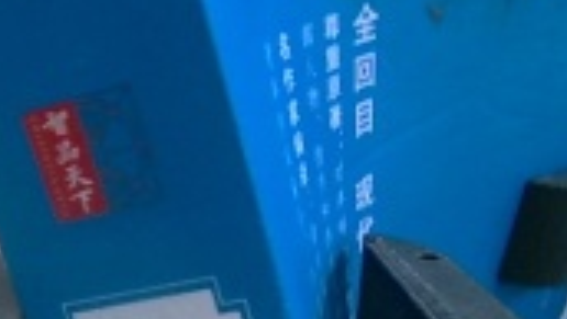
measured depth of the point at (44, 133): 8cm
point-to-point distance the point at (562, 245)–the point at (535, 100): 3cm
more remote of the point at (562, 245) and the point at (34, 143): The point at (562, 245)
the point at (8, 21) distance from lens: 8cm
